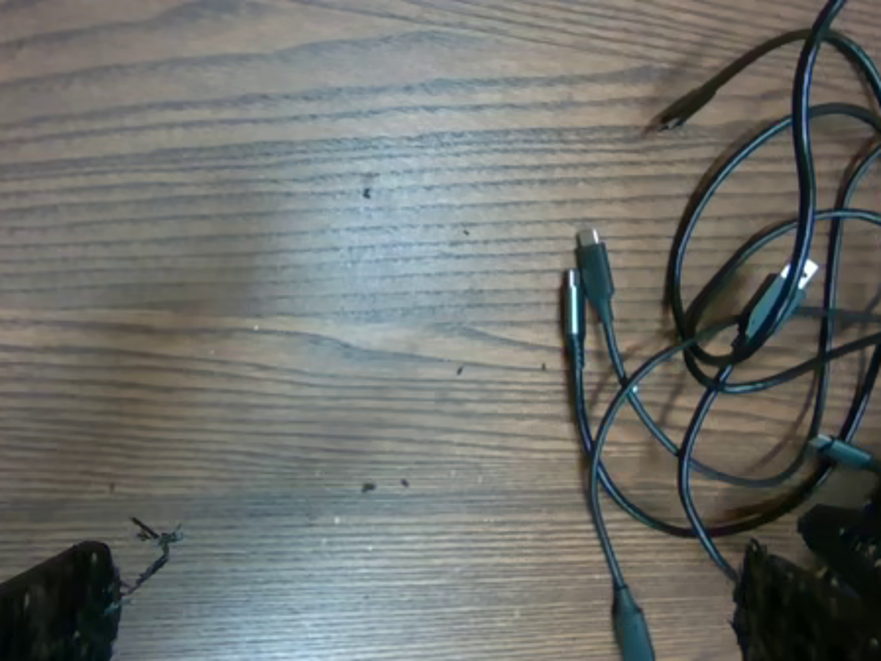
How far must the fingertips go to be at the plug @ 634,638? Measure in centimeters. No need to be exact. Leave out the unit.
25
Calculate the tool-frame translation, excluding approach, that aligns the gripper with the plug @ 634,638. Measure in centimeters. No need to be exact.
10 to the right and 19 down
